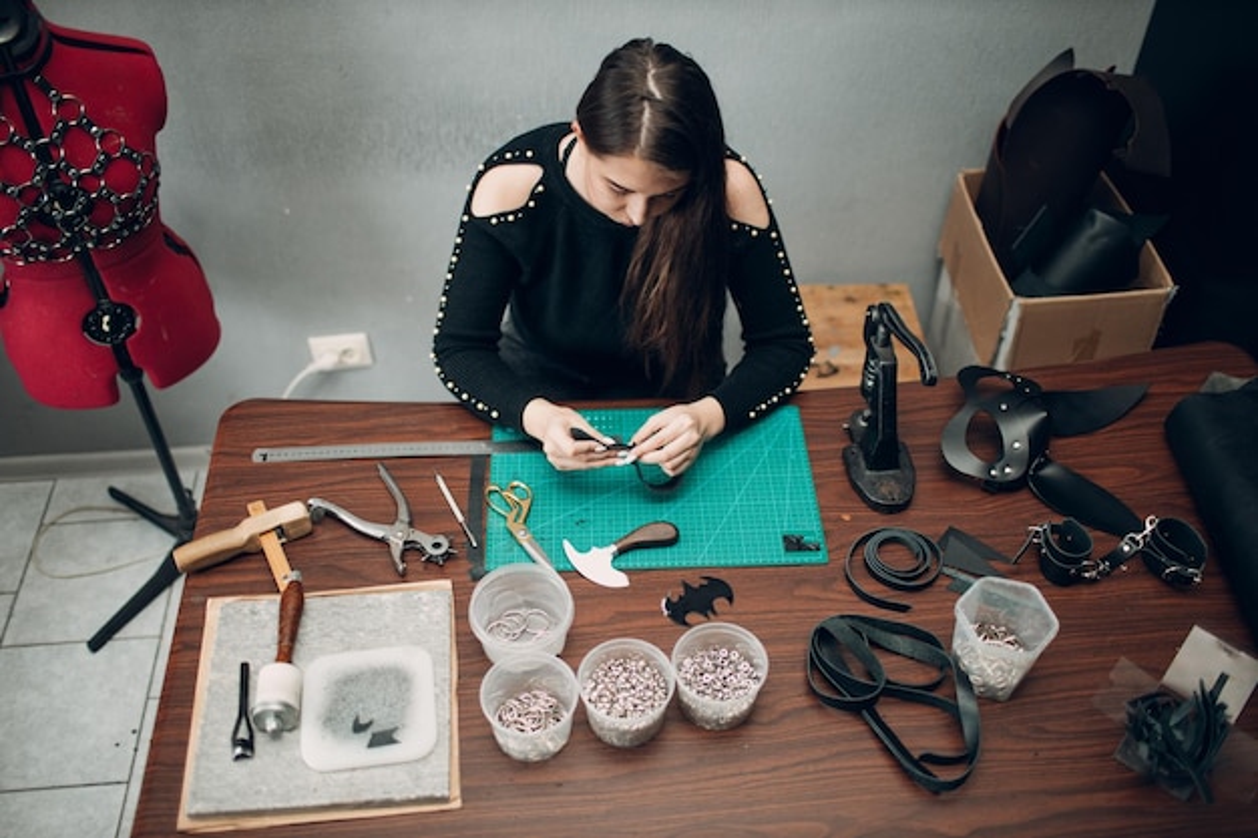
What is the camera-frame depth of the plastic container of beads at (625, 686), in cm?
112.1
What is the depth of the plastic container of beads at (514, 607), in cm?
122.2
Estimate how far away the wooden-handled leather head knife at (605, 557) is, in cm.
127.4
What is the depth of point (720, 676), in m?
1.143
